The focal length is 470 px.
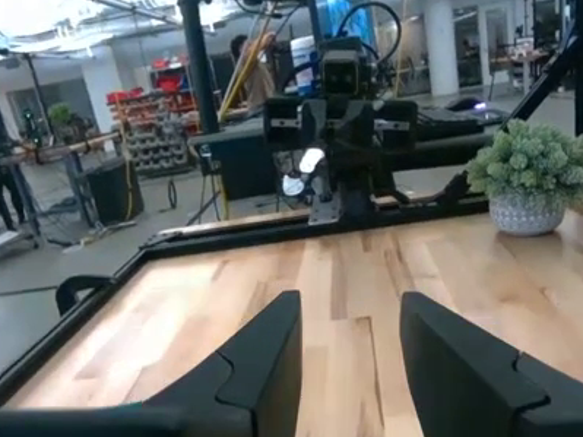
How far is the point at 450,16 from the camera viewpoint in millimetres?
3512

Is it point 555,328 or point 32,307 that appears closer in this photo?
point 555,328

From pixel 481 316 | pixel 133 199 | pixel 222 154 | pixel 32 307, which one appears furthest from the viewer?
pixel 133 199

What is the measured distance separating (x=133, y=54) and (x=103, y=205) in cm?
143.9

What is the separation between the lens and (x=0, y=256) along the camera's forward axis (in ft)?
10.37

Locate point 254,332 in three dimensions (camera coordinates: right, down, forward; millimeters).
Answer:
(-6, 20, 82)

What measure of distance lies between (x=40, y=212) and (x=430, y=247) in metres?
4.09

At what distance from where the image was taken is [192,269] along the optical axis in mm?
525

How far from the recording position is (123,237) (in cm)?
309.5

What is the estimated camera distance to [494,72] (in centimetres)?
362.3

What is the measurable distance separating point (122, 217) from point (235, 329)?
11.960 feet

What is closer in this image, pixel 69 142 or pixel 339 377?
pixel 339 377

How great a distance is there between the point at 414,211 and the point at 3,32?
15.105 feet

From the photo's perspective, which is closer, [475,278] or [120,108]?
[475,278]

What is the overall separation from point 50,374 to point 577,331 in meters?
0.41

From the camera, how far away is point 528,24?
355.1cm

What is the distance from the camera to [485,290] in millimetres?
380

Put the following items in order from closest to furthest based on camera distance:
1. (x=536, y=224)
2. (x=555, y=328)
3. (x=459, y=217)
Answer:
(x=555, y=328), (x=536, y=224), (x=459, y=217)

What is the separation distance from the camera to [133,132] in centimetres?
415.7

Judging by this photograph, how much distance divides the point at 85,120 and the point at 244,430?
4648 mm

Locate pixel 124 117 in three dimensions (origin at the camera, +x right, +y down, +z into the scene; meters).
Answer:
(-1.422, -0.861, 4.116)

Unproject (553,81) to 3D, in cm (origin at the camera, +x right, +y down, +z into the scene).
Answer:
(35.4, -18.6, 62.6)

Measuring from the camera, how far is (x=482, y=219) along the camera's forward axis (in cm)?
49.7
